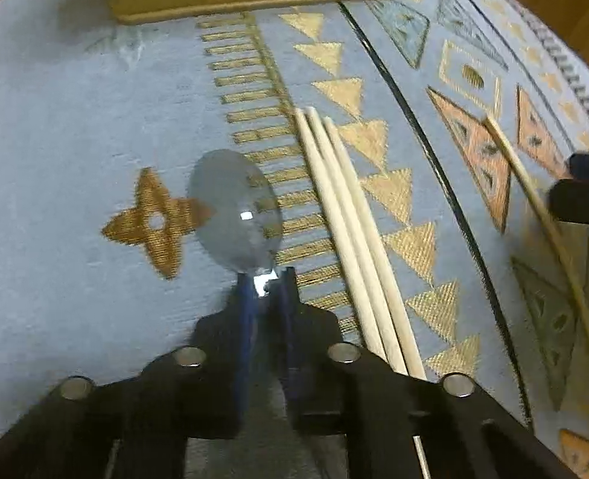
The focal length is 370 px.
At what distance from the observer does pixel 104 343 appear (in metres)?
0.115

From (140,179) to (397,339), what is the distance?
117 millimetres

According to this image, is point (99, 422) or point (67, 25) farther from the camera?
point (67, 25)

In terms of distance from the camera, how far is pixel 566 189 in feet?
0.519

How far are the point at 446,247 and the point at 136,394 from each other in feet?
0.437

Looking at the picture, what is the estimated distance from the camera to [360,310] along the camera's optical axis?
136 mm

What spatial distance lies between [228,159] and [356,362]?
0.314ft

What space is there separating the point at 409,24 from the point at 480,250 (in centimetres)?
14.5

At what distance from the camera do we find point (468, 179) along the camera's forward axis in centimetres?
16.8

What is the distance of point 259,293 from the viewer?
13.1cm

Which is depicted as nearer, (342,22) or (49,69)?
(49,69)

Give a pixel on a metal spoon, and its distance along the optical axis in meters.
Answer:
(235,206), 0.140 meters

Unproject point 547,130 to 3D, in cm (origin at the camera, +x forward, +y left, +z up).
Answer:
(19.7, -17.0, 6.5)

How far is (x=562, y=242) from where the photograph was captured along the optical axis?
171 mm

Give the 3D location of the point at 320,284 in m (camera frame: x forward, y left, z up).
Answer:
(0.137, -0.010, -0.017)

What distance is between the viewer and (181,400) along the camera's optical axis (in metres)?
0.071

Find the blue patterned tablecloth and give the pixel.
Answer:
(38, 155)

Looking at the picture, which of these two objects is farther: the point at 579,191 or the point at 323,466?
the point at 579,191

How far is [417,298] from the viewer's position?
143 mm
